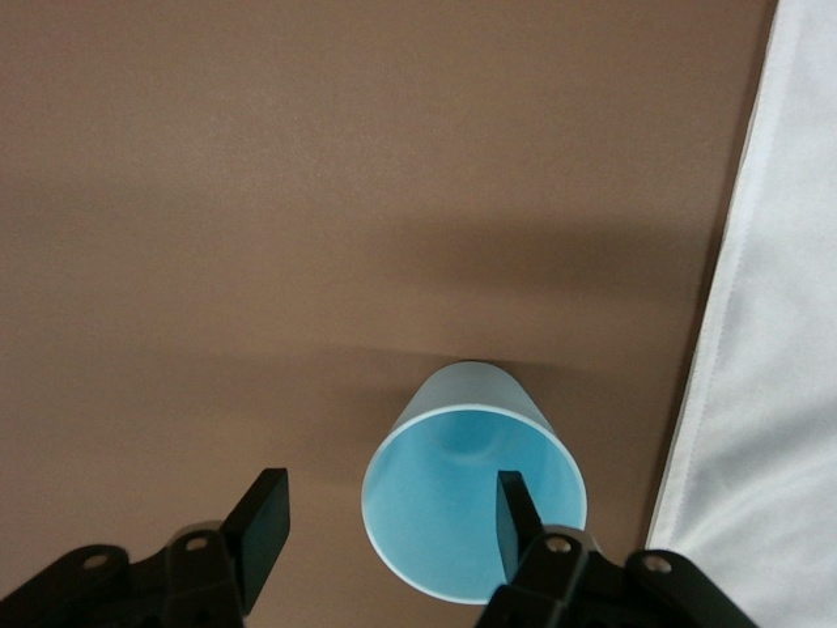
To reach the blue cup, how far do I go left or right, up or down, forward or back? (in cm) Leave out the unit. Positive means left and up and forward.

[-3.5, 0.1, 9.2]

